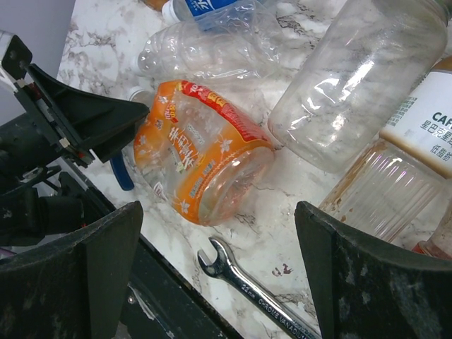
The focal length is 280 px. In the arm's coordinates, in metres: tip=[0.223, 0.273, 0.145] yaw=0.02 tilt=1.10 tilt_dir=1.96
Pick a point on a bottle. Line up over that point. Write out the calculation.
Bottle: pixel (380, 45)
Spot straight below the gripper: (305, 203)
Gap right in the image ≈ 0.076 m
Gap up in the image ≈ 0.099 m
Image right, in the arm's axes = (cos(yaw), sin(yaw)) = (cos(0.02), sin(0.02)) = (1.000, 0.020)
Image up, in the arm's axes = (-sin(yaw), cos(yaw)) = (-0.020, 1.000)
Move = gap right * image right + gap up * image up = 0.076 * (1.000, 0.020) + 0.099 * (-0.020, 1.000) = (0.074, 0.101) m
New position = tip + move = (0.223, 0.273) + (0.074, 0.101) = (0.297, 0.374) m
Distance to move = sqrt(0.074^2 + 0.101^2) = 0.125 m
Lined up before moving (within 0.02 m)? 0.125 >= 0.02, so no
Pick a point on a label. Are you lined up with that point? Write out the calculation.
Label: pixel (419, 127)
Spot straight below the gripper: (305, 203)
Gap right in the image ≈ 0.092 m
Gap up in the image ≈ 0.044 m
Image right, in the arm's axes = (cos(yaw), sin(yaw)) = (cos(0.02), sin(0.02)) = (1.000, 0.020)
Image up, in the arm's axes = (-sin(yaw), cos(yaw)) = (-0.020, 1.000)
Move = gap right * image right + gap up * image up = 0.092 * (1.000, 0.020) + 0.044 * (-0.020, 1.000) = (0.091, 0.046) m
New position = tip + move = (0.223, 0.273) + (0.091, 0.046) = (0.314, 0.319) m
Distance to move = sqrt(0.091^2 + 0.046^2) = 0.102 m
Lined up (within 0.02 m)? 0.102 >= 0.02, so no
